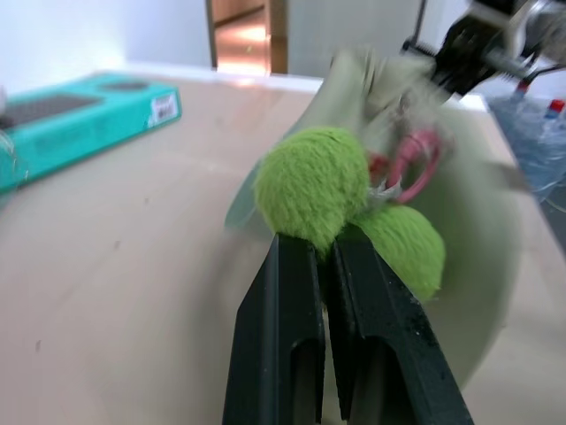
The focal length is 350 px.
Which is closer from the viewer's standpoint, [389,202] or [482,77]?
[389,202]

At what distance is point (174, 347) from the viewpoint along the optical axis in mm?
220

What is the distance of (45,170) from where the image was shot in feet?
1.218

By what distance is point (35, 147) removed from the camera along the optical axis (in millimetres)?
357

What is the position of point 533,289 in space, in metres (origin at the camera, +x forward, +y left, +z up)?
(0.262, -0.190, -0.060)

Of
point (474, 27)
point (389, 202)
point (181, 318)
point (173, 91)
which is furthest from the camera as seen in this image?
point (173, 91)

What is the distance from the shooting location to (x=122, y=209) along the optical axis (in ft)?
1.119

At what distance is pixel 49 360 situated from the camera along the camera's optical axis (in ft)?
0.698

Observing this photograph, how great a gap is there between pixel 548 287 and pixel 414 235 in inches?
9.65

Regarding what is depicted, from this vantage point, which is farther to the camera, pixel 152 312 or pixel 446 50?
pixel 446 50

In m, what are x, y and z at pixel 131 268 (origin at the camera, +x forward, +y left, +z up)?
(0.277, 0.123, -0.046)

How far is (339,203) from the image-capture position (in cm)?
8.3

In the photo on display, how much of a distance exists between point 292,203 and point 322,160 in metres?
0.013

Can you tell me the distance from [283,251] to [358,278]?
0.017 m

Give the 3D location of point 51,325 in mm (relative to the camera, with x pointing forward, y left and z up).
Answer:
(233, 159, -78)

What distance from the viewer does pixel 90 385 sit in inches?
7.86

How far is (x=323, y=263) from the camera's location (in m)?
0.079

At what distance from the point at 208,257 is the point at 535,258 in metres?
0.277

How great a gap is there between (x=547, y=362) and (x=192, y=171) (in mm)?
358

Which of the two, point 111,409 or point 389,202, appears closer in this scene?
point 389,202

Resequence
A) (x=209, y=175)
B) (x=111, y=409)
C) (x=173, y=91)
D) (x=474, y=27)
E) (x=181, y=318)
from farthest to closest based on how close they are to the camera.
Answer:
(x=173, y=91) → (x=209, y=175) → (x=474, y=27) → (x=181, y=318) → (x=111, y=409)

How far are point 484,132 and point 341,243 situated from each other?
0.539 meters

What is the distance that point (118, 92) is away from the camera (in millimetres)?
470
